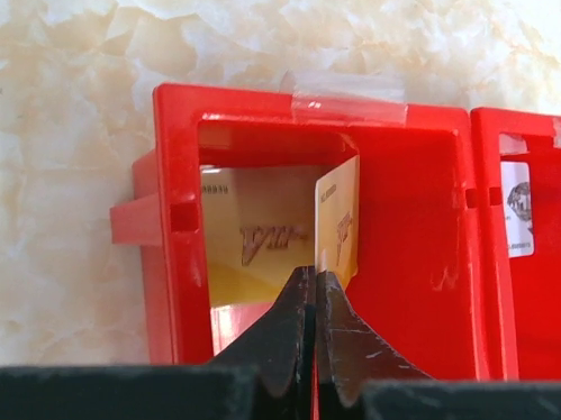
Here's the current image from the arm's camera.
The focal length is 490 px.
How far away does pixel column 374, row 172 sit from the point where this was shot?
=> 21.9 centimetres
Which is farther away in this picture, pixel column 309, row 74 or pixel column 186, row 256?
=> pixel column 309, row 74
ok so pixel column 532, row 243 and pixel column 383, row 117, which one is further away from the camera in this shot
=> pixel column 532, row 243
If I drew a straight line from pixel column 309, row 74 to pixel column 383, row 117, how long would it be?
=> 9.2 centimetres
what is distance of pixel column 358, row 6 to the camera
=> 26.1 centimetres
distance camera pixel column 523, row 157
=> 27.6 centimetres
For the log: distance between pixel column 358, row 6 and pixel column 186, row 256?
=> 19.2 centimetres
